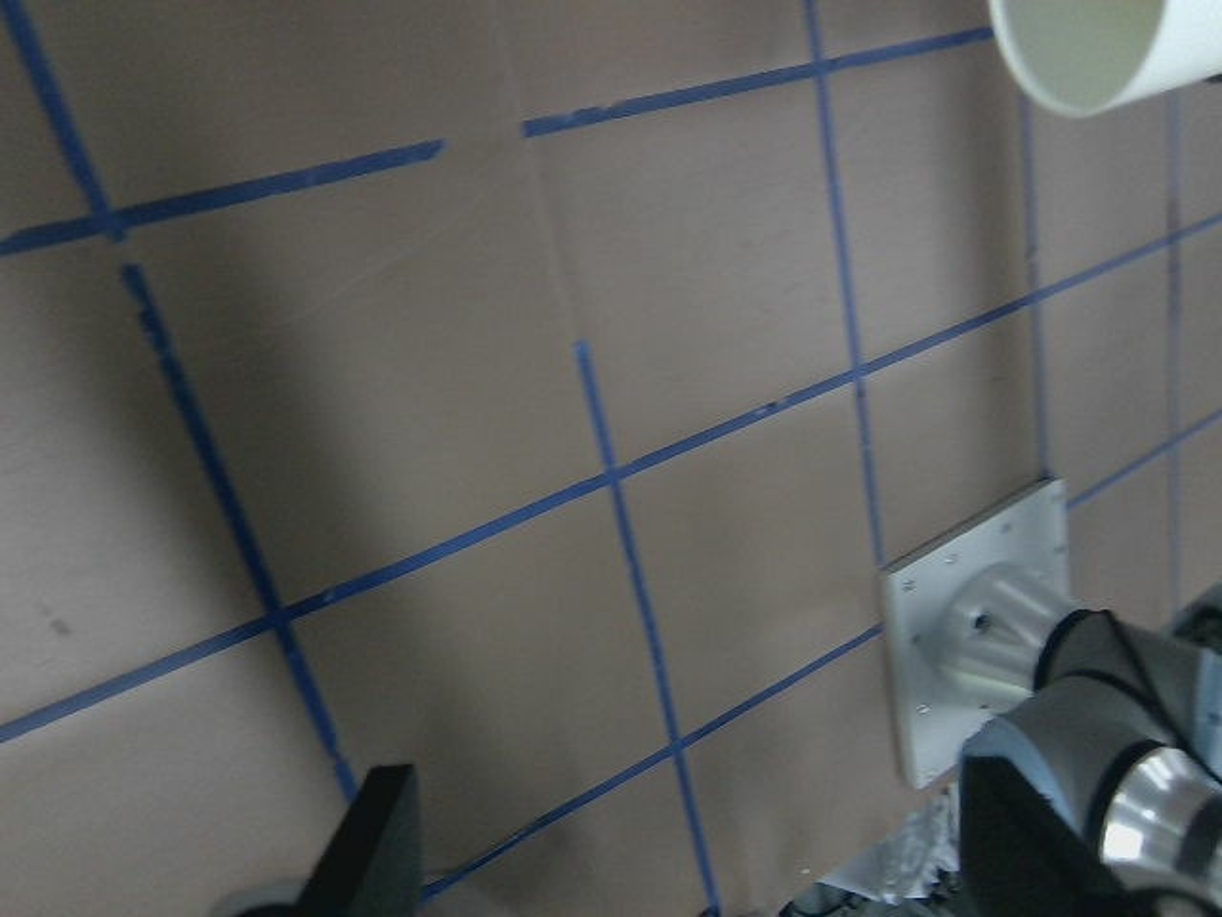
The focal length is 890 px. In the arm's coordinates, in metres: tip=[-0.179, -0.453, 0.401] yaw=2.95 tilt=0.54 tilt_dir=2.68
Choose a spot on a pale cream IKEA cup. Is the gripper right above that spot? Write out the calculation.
Pale cream IKEA cup: pixel (1083, 58)
Where the gripper would land: (280, 414)
Gap right in the image ~ 0.218 m
Gap up in the image ~ 0.150 m
Image right, in the arm's axes = (cos(yaw), sin(yaw)) = (cos(2.95), sin(2.95)) = (-0.982, 0.190)
Image up, in the arm's axes = (-sin(yaw), cos(yaw)) = (-0.190, -0.982)
Move = gap right * image right + gap up * image up = 0.218 * (-0.982, 0.190) + 0.150 * (-0.190, -0.982) = (-0.243, -0.106) m
Goal = tip + move = (-0.179, -0.453) + (-0.243, -0.106) = (-0.422, -0.559) m
Distance to move = sqrt((-0.243)**2 + (-0.106)**2) = 0.265 m
Lined up (within 0.02 m)? 0.265 >= 0.02, so no
